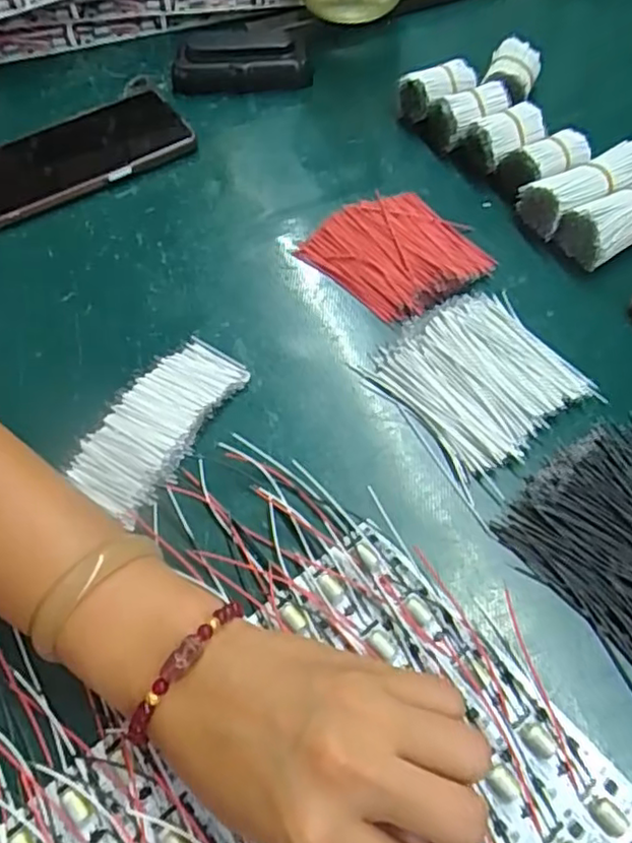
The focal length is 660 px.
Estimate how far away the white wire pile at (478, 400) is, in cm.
36.2
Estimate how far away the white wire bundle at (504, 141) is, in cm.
44.5
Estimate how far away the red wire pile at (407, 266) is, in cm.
41.2
